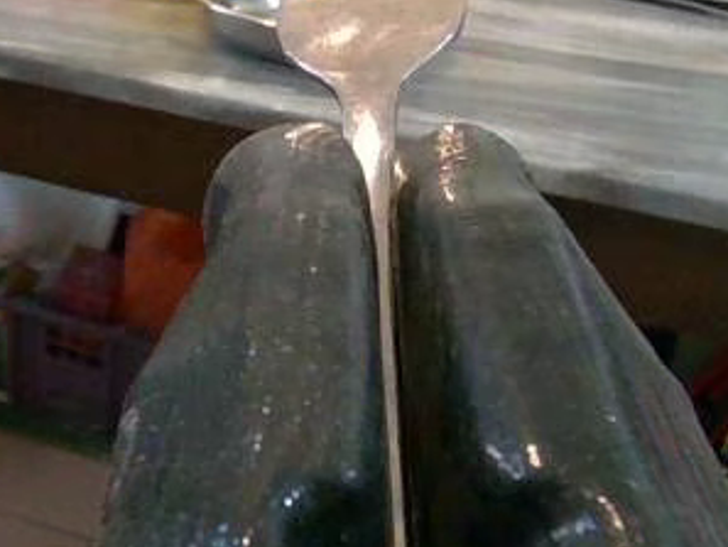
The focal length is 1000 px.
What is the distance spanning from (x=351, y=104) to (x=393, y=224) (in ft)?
0.077

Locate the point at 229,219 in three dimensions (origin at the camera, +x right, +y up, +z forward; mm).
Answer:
(-11, 5, 82)

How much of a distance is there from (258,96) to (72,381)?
83.0 cm

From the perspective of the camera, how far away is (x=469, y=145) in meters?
0.093

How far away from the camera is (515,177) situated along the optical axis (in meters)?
0.086

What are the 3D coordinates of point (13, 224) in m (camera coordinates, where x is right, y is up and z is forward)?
(-0.439, 0.061, 1.222)

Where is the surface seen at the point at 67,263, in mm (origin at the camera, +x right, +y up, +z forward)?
(-364, 13, 1208)

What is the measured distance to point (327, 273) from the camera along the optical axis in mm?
70

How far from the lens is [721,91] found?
0.646 metres

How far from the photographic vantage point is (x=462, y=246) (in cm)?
7.4

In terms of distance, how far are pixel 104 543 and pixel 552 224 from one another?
40 millimetres

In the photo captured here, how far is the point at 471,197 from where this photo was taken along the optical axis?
0.081 m

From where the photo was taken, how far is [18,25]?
0.563 meters

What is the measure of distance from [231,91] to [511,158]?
0.444m

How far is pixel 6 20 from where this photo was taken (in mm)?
569

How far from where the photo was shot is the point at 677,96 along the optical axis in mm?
622
